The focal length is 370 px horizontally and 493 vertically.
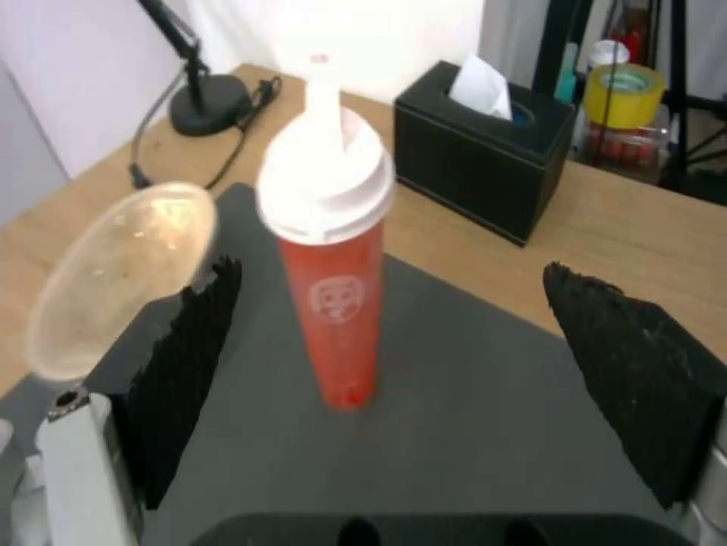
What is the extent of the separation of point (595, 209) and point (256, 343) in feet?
1.499

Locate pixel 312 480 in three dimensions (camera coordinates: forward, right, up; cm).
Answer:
(30.7, -4.4, -12.9)

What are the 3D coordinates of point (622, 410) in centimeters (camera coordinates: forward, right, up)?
(9.1, 6.5, -2.6)

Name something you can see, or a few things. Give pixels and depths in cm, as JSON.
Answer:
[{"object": "black tissue box", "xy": [485, 151], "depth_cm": 43.0}]

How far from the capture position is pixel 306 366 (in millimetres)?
368

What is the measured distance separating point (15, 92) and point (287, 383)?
0.888 metres

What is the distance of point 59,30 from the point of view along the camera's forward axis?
78.0 centimetres

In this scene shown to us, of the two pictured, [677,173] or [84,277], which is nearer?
[84,277]

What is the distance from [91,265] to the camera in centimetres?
37.7

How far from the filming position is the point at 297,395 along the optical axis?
0.350 meters

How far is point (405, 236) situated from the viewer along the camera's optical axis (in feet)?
1.552

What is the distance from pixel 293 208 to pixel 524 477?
25.0 centimetres

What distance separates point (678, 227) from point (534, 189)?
223 millimetres

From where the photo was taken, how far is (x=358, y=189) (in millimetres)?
210

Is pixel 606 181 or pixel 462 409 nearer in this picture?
pixel 462 409

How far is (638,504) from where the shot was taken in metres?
0.290

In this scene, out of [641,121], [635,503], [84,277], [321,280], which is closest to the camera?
[321,280]

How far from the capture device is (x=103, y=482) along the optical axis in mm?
60
